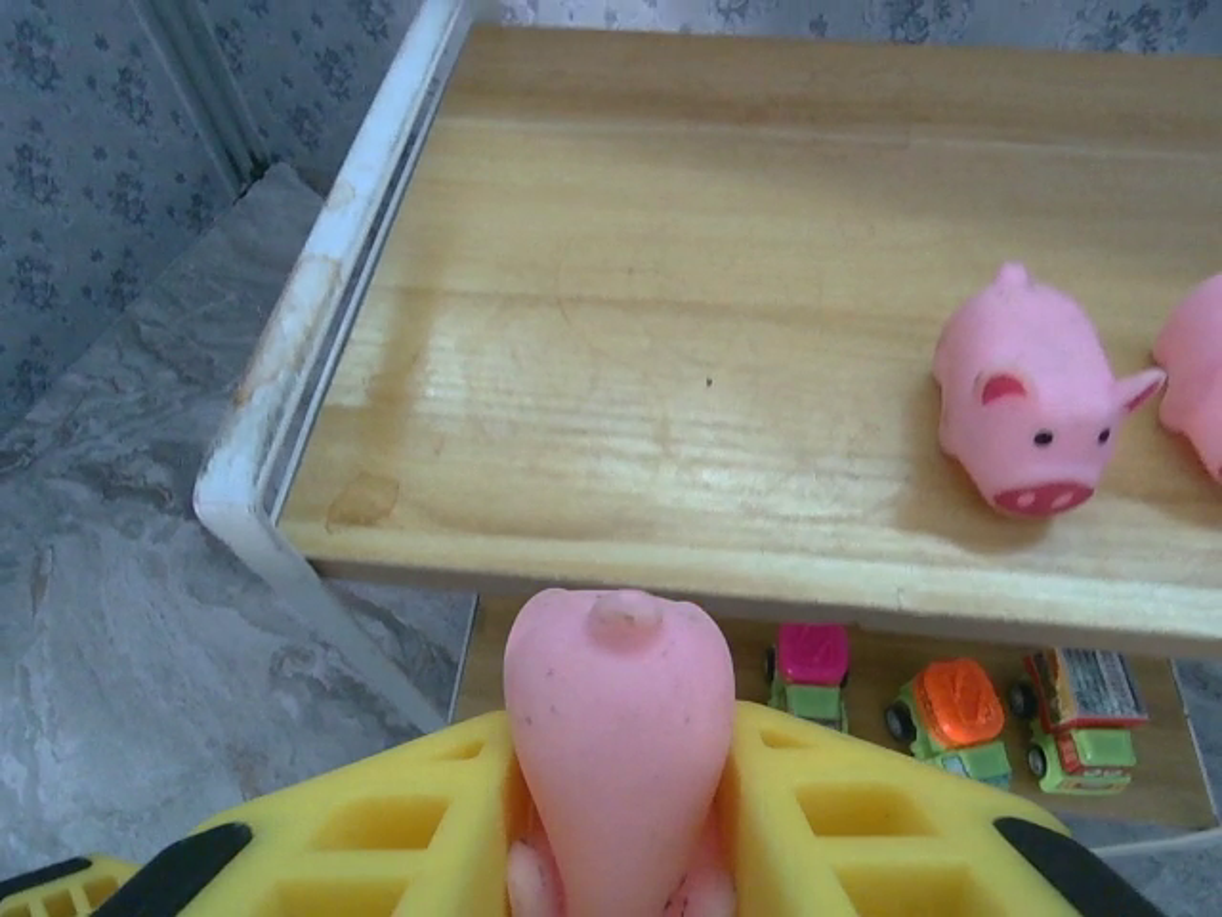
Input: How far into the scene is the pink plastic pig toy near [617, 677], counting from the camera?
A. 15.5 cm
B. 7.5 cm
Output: B
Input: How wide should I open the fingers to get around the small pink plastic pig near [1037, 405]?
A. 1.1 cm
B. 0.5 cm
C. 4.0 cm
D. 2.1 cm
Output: C
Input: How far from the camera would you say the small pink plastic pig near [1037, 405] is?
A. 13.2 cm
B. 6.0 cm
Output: A
